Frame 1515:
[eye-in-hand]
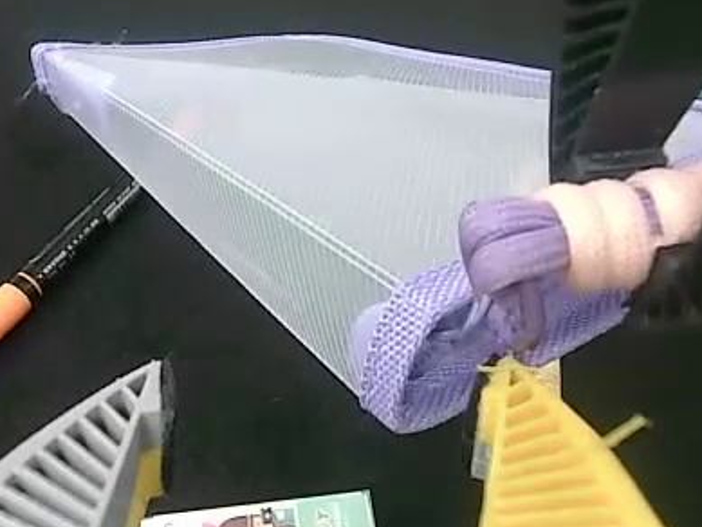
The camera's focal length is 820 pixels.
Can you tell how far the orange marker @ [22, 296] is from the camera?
253 mm.
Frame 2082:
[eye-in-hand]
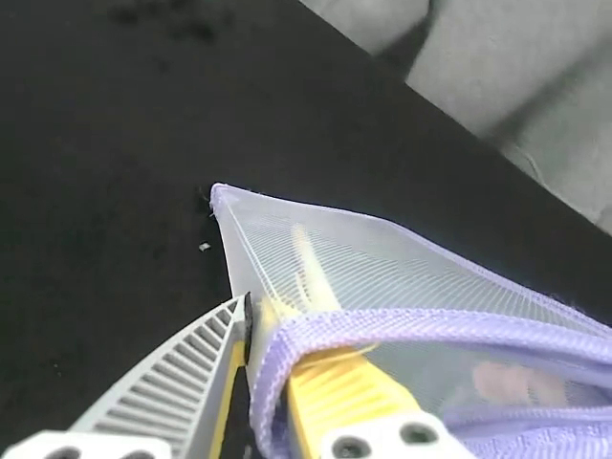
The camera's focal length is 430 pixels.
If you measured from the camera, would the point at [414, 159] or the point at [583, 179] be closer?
The point at [414, 159].
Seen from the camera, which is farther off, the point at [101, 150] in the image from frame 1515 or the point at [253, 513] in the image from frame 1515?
The point at [101, 150] in the image from frame 1515.
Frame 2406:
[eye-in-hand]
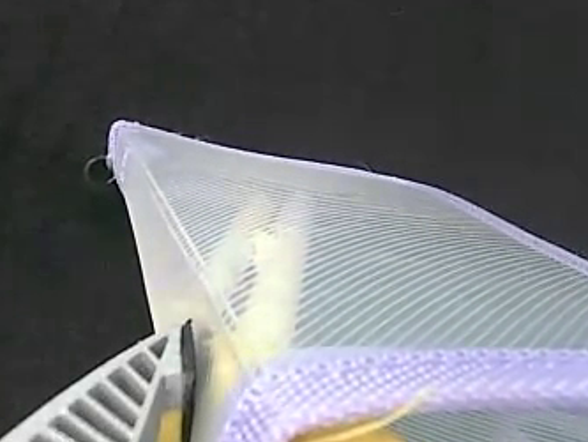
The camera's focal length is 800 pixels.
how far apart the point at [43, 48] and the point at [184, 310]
177 mm.
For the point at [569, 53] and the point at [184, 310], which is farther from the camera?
The point at [569, 53].
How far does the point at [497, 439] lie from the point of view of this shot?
157 mm.
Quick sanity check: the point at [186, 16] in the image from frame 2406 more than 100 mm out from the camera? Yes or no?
Yes.
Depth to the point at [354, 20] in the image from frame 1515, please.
376 mm.
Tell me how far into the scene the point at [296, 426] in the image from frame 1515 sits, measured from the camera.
233 mm.
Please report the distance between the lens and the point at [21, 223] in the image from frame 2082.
253 mm.
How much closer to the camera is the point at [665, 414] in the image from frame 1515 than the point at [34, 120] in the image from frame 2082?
47 mm.
